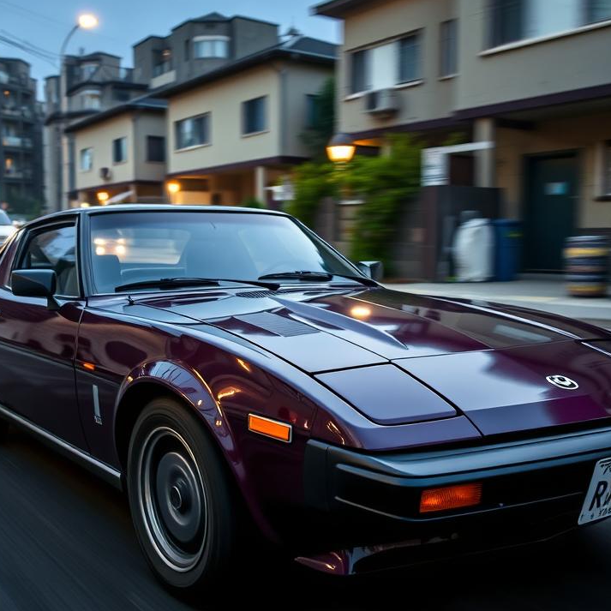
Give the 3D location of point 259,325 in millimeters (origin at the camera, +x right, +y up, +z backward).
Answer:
(-156, -67, -2802)

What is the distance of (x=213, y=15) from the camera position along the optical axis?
45.6 m

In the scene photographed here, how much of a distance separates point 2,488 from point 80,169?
126 feet

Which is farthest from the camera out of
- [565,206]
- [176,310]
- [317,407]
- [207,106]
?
[207,106]

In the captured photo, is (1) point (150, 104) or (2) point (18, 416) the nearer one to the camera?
(2) point (18, 416)

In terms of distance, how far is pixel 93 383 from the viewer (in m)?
3.10

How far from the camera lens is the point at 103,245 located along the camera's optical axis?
11.8 feet

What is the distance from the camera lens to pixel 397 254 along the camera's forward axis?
15.9 m

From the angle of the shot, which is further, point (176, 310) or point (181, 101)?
point (181, 101)

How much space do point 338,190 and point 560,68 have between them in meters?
4.82

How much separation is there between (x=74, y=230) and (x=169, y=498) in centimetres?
153

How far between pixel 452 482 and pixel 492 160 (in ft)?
50.1

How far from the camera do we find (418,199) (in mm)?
15377

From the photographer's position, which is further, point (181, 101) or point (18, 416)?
point (181, 101)

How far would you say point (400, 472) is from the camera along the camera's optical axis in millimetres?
2012

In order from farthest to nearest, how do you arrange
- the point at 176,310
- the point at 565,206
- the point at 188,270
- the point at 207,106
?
the point at 207,106, the point at 565,206, the point at 188,270, the point at 176,310

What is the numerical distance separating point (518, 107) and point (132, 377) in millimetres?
13802

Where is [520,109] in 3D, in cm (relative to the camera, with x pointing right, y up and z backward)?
(389, 355, -1531)

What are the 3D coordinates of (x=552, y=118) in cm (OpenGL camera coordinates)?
(471, 356, -1614)

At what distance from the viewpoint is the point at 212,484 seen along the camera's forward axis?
2.41 metres

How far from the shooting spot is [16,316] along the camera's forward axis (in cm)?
388

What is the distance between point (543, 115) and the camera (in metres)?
15.8

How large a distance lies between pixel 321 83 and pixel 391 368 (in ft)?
83.9
